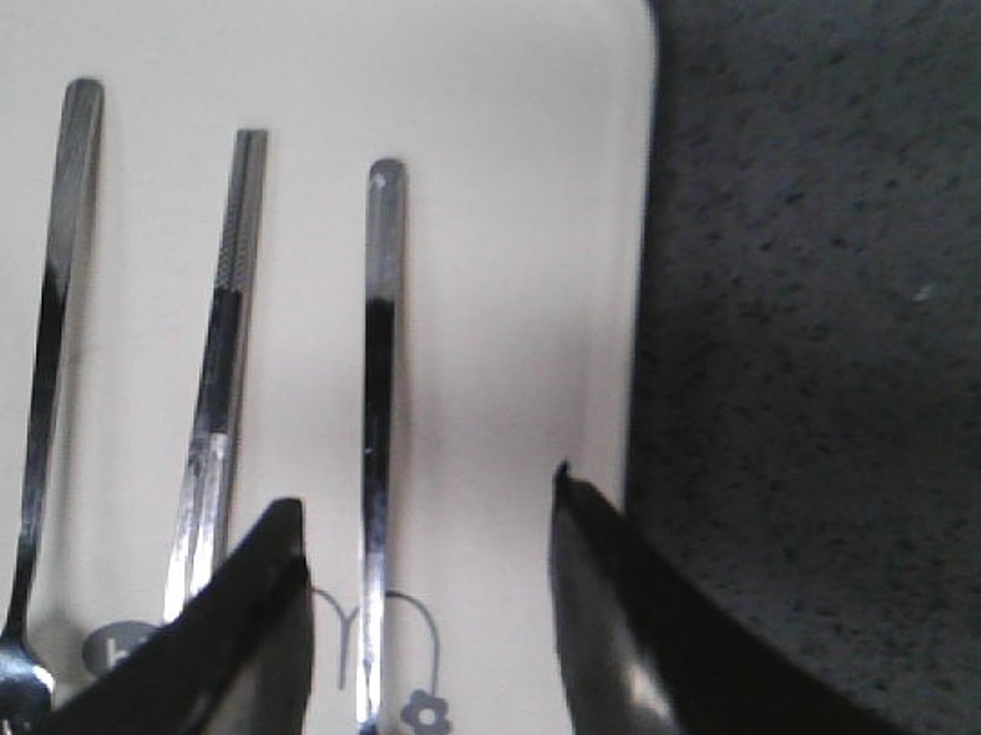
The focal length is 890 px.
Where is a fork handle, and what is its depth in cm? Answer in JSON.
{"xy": [76, 162], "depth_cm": 23.0}
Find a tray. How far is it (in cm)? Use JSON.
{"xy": [475, 47], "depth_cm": 22.0}
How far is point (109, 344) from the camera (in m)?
0.228
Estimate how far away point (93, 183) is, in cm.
23.1
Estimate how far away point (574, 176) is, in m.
0.215
